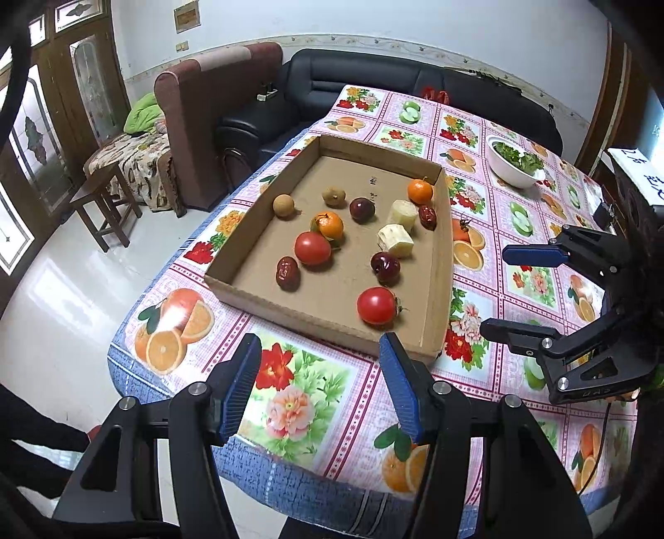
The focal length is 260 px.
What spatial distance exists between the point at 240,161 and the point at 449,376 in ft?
4.631

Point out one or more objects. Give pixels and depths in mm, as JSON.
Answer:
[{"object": "bare tabletop", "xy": [299, 398], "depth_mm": 181}, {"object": "cardboard tray", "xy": [436, 328], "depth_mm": 199}]

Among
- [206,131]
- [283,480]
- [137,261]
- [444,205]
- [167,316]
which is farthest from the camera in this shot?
[137,261]

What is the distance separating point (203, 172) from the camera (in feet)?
4.159

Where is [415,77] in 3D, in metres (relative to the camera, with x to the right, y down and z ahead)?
(0.548, -1.118, 1.081)

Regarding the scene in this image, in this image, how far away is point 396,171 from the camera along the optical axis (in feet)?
1.210

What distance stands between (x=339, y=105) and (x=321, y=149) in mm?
231

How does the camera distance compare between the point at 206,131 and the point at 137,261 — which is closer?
the point at 206,131

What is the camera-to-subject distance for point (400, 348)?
0.333 ft

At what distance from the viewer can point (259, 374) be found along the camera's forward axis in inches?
7.54

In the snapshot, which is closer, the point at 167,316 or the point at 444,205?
the point at 167,316

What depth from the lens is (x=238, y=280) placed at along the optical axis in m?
0.246

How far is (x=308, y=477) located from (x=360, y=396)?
77 mm

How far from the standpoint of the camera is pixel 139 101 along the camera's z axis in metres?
1.533

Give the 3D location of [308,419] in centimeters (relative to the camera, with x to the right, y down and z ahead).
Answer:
(-0.9, 11.1, 17.0)

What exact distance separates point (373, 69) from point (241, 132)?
0.860 metres

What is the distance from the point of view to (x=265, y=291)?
0.785 ft

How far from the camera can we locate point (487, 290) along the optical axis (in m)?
0.250
